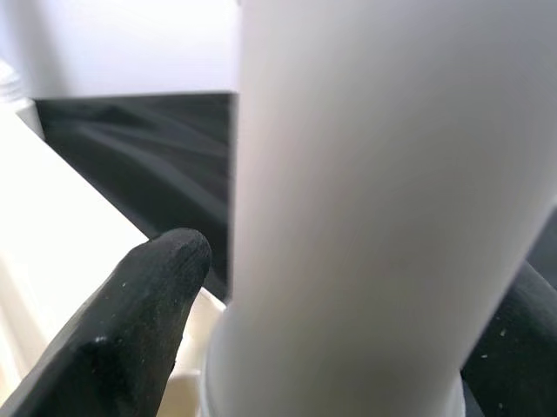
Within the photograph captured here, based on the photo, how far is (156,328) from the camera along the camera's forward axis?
0.06 meters

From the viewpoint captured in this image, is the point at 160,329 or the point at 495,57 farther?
the point at 160,329

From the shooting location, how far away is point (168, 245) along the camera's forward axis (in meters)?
0.08

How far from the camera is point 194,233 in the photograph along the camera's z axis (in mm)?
99

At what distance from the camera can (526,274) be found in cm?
6.3

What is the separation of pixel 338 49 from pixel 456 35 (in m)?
0.01

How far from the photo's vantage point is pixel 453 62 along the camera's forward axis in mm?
45

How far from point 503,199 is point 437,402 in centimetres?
4.5

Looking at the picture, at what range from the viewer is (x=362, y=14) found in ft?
0.14

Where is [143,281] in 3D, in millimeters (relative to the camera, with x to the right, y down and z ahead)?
(-25, 14, 65)

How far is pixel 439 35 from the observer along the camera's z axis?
0.04 m

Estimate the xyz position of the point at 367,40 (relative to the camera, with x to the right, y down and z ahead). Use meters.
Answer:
(0.012, -0.022, 0.046)

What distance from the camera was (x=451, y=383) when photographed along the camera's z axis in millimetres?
70

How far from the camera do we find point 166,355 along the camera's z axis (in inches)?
2.56

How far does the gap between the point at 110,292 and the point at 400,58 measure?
0.201 ft

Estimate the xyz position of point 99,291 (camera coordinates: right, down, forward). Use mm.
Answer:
(-36, 17, 70)

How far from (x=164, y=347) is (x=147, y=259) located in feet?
0.06

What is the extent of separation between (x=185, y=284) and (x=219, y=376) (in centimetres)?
2.6

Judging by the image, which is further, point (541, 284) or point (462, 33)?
point (541, 284)
